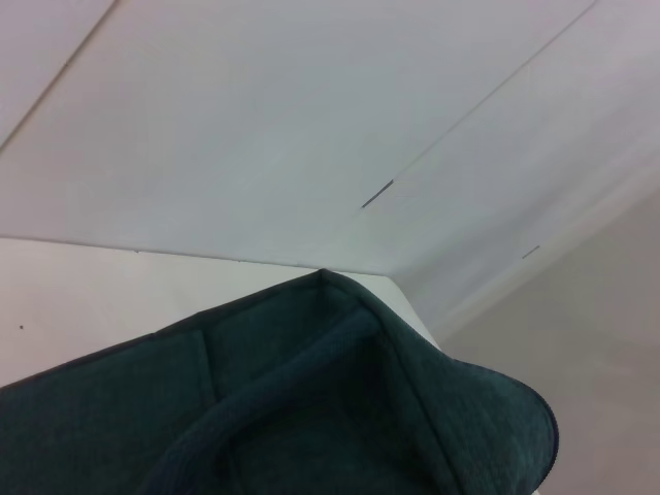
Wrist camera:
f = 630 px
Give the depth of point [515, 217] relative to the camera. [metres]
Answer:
Approximately 1.022 metres.
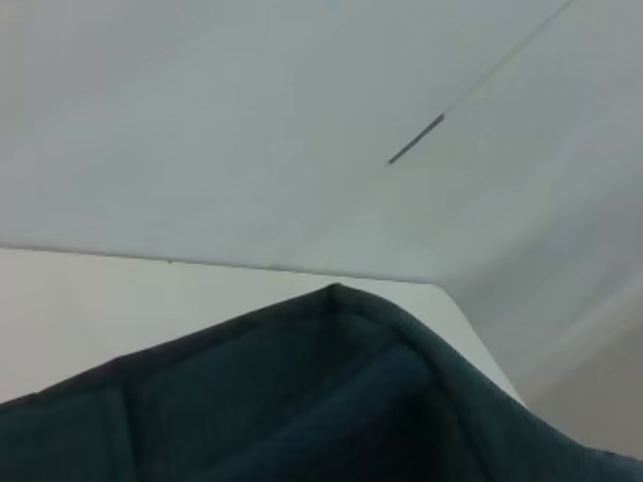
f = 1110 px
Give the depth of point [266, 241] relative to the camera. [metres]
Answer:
Approximately 0.665 metres.
